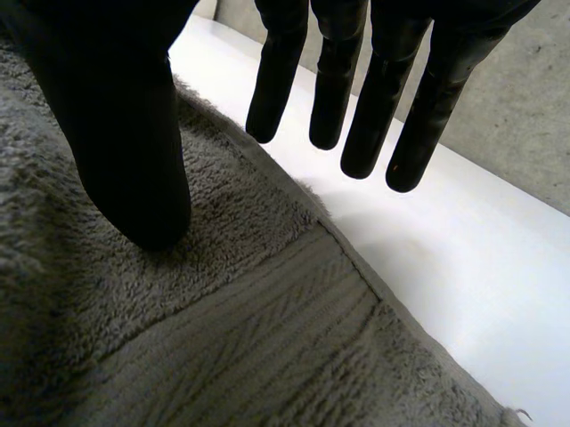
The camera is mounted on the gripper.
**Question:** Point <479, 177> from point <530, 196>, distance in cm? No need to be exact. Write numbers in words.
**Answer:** Eight centimetres.

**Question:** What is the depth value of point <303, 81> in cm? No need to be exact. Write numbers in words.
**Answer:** Fifty-four centimetres.

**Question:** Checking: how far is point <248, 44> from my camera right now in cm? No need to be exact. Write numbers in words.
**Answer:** Sixty-six centimetres.

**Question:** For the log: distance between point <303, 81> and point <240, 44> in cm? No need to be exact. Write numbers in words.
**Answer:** Seventeen centimetres.

